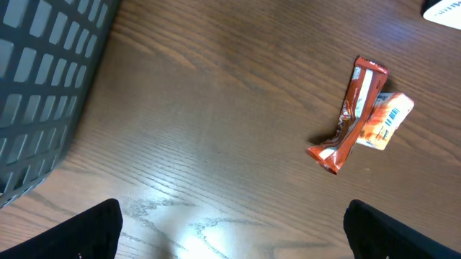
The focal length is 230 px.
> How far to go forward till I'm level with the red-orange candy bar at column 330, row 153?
about 0.196 meters
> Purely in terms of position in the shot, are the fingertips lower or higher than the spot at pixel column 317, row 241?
higher
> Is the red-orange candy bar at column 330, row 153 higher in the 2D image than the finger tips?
yes
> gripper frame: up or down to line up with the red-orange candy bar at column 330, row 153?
down
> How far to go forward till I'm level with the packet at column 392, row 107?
about 0.208 meters
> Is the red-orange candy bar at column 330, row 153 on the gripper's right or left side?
right
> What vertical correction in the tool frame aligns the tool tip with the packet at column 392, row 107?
down by 0.032 meters
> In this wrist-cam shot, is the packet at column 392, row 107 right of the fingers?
yes
